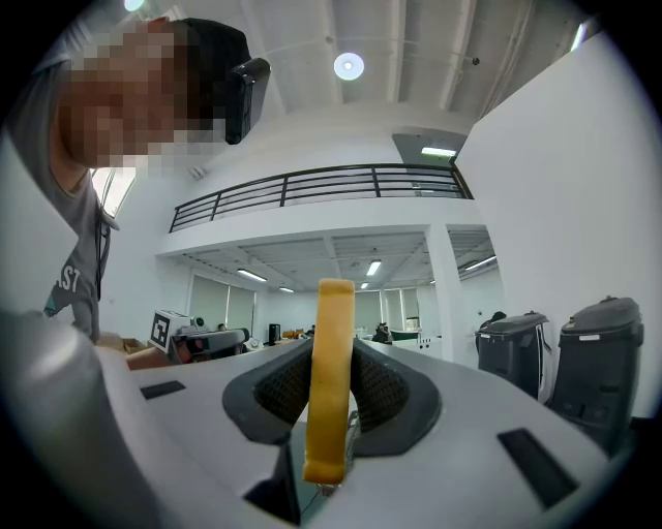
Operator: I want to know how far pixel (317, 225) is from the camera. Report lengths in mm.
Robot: 2004 millimeters
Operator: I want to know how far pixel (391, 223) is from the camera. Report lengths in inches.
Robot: 74.9 inches
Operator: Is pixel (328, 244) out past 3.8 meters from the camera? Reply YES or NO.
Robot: NO
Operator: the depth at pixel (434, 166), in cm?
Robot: 233.3 centimeters
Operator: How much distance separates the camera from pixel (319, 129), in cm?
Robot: 286.8 centimeters
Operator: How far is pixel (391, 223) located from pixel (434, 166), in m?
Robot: 1.799 meters
